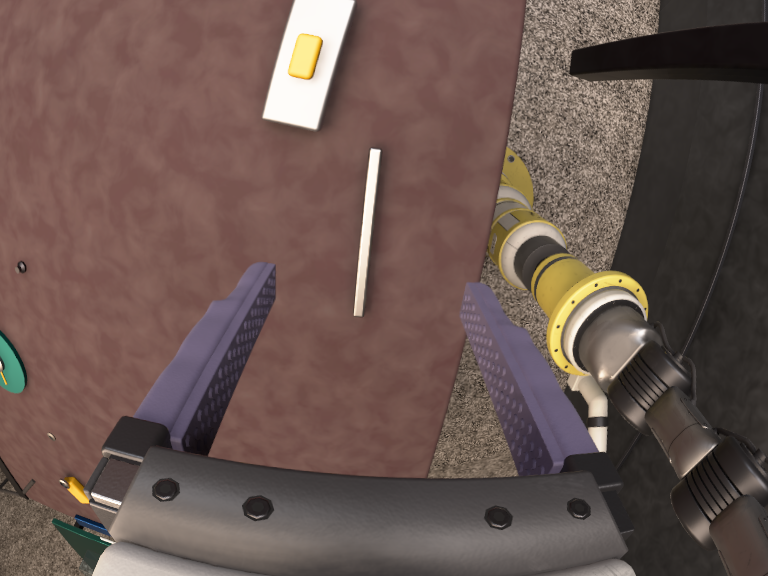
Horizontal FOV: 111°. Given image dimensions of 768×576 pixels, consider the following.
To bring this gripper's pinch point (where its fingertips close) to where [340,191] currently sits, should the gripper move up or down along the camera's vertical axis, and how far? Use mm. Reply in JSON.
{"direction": "up", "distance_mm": 117}

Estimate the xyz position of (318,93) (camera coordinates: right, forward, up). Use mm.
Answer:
(-71, 392, 212)

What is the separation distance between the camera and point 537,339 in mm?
1581

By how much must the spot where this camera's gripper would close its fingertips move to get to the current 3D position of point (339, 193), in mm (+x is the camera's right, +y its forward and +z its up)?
(-48, 298, 115)

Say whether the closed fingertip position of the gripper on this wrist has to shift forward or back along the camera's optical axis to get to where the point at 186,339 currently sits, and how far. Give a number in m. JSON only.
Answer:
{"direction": "back", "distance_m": 0.065}

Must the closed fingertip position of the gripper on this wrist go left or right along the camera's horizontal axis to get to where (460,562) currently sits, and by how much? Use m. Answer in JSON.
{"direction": "right", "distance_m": 0.017}

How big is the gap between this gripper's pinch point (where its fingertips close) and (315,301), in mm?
370

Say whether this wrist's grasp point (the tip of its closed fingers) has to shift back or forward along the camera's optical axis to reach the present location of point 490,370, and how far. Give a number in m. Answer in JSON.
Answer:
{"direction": "back", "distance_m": 0.041}

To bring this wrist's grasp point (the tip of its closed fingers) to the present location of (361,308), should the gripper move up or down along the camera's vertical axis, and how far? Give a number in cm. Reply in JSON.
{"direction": "down", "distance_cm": 2.6}

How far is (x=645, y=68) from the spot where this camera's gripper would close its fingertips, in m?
0.32

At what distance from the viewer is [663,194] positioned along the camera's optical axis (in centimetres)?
111.9

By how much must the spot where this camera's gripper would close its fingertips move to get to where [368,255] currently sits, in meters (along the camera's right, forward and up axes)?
(-0.013, 0.316, 0.041)

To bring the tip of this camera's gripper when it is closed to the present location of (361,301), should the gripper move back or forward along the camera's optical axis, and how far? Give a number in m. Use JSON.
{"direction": "forward", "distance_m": 0.343}

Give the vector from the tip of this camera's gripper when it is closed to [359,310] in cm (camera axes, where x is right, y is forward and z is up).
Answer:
(-2.6, 34.8, -2.8)

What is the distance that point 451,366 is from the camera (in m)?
0.58

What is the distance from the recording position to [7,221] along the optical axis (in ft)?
1.48

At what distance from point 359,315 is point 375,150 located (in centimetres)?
21.3

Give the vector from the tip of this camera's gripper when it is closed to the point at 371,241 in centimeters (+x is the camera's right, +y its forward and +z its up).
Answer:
(-0.9, 30.9, 5.7)

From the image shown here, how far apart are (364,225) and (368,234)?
1.2 centimetres
